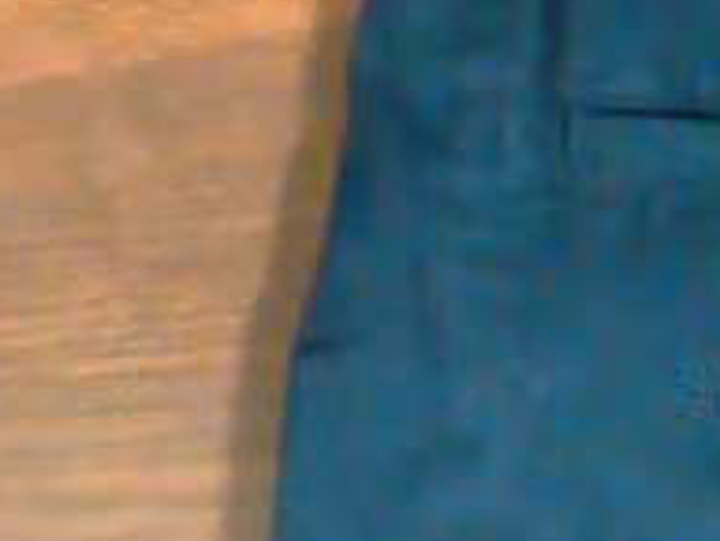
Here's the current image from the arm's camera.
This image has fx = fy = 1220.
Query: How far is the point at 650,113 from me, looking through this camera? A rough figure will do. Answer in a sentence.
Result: Measured from the camera, the point at 650,113 is 0.23 m away.
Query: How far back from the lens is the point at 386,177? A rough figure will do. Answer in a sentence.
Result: The z-distance from the camera to the point at 386,177 is 0.24 m.
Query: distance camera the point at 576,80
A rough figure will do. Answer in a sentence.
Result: In camera coordinates, the point at 576,80 has a depth of 0.23 m.
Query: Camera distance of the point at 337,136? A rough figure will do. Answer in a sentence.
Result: The depth at the point at 337,136 is 0.24 m.
